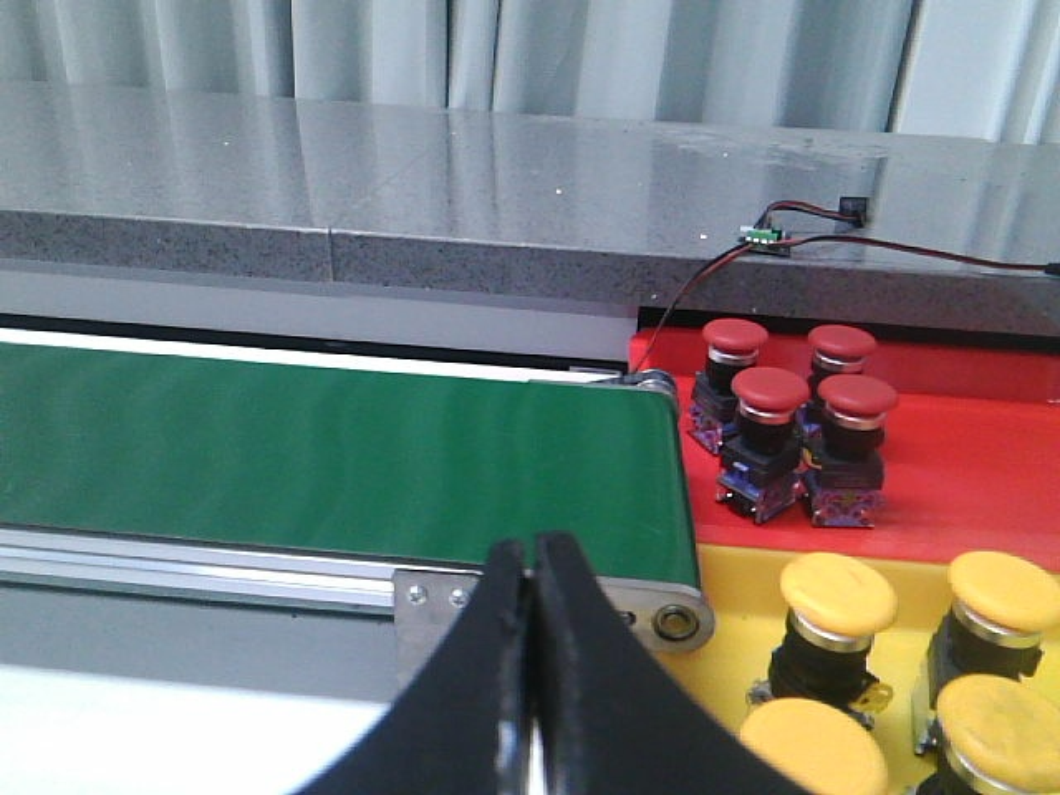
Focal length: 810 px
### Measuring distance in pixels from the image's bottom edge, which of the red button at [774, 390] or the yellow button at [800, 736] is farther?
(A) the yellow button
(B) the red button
B

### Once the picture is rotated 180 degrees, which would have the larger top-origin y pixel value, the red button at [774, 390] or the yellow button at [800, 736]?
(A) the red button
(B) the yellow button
A

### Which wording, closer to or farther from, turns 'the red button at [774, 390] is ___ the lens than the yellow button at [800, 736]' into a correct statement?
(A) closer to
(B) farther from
B

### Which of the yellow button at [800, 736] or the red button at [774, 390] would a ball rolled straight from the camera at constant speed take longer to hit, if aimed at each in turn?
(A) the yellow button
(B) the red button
B

